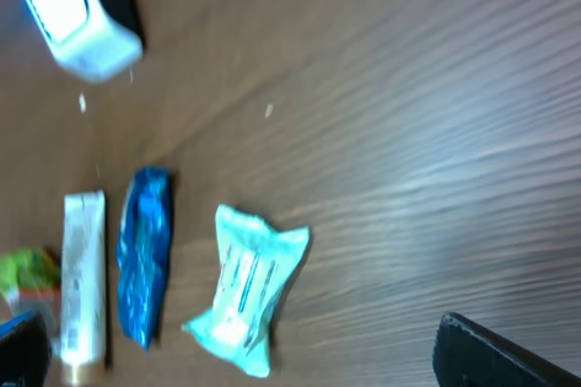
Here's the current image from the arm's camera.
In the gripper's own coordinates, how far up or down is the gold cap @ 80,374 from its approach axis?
30.4 cm down

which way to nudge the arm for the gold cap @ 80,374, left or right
left

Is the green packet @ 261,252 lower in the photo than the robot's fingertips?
no

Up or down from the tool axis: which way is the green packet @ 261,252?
down

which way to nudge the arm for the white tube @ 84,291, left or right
left

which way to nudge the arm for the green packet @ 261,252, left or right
right

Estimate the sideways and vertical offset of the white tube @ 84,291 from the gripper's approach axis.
18.0 cm to the left, then 22.7 cm down

